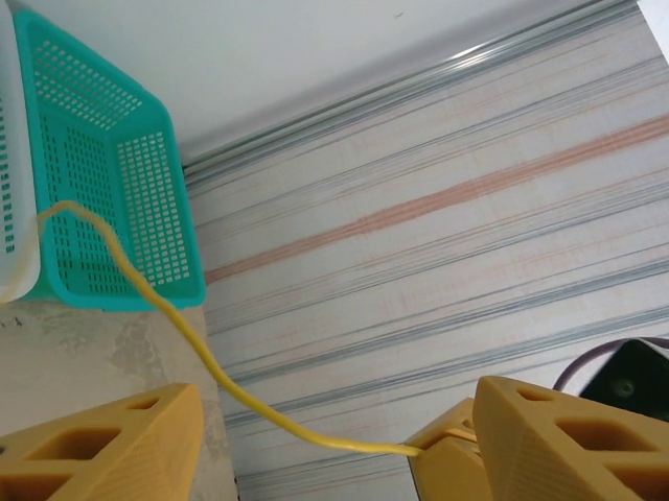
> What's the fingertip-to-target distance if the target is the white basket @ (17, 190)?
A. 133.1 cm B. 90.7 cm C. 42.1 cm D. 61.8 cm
C
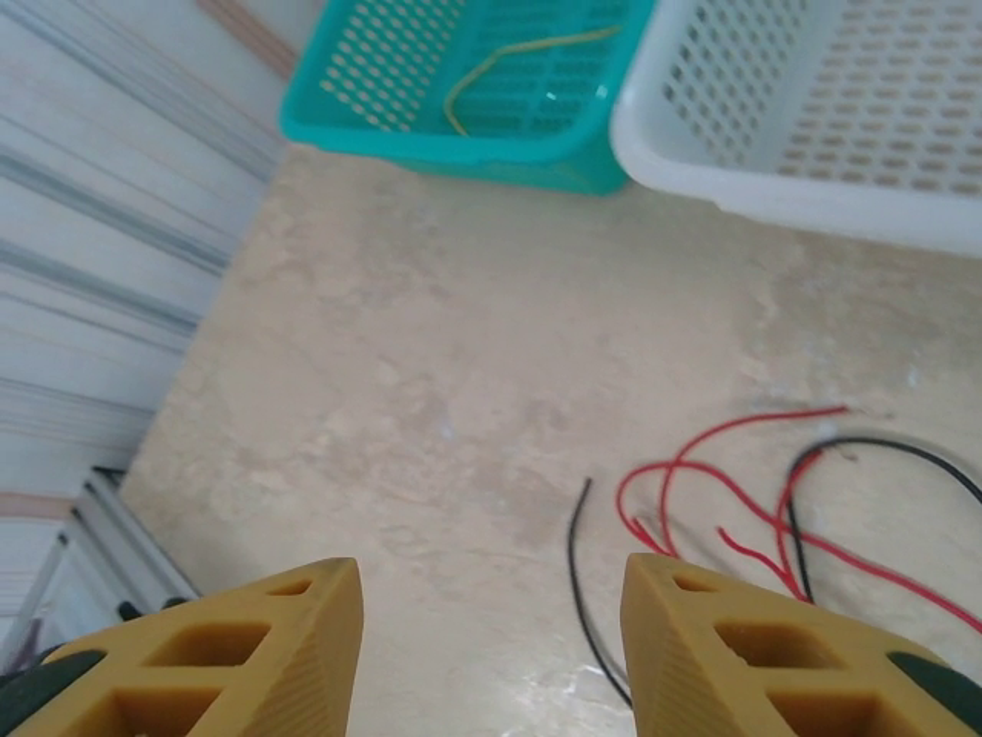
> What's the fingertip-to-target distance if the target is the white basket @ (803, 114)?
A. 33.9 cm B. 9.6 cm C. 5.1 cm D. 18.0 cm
A
